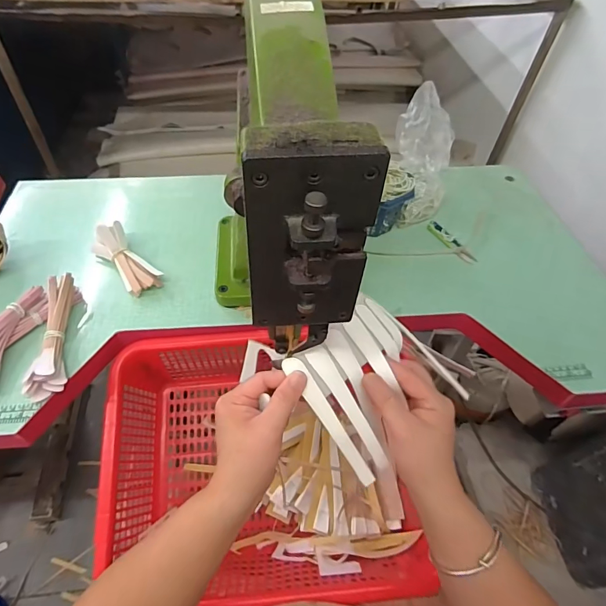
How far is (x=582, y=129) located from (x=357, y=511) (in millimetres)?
1259

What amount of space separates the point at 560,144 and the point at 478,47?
574mm

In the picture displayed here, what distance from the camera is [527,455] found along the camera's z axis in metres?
1.08

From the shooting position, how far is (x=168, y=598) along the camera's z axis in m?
0.32

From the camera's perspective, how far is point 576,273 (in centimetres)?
64.4

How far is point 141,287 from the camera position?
58.1cm

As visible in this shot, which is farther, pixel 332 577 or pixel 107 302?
pixel 107 302

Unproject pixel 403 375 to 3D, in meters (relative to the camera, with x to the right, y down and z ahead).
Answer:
(0.091, 0.066, 0.380)

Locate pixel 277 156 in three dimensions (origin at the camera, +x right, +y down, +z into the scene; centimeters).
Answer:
(-1.3, -7.4, 20.2)

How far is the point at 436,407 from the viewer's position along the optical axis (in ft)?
1.20

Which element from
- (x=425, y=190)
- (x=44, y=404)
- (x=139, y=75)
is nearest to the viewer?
(x=44, y=404)

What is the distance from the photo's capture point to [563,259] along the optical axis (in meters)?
0.66

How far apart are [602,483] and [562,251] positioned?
19.39 inches

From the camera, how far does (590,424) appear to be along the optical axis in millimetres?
875

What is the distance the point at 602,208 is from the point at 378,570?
118.6 cm

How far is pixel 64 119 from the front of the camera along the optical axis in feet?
6.29

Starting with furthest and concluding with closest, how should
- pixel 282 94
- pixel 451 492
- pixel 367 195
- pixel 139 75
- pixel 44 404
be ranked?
pixel 139 75 > pixel 44 404 > pixel 451 492 > pixel 282 94 > pixel 367 195

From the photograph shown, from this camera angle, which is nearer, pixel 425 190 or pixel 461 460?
pixel 425 190

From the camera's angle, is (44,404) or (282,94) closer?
(282,94)

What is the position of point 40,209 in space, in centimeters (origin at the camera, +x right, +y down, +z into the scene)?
(-46.3, -16.5, 68.8)

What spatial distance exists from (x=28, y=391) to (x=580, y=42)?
1523 mm

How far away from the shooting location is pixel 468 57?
1.65 meters

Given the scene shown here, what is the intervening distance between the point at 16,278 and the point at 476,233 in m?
0.75
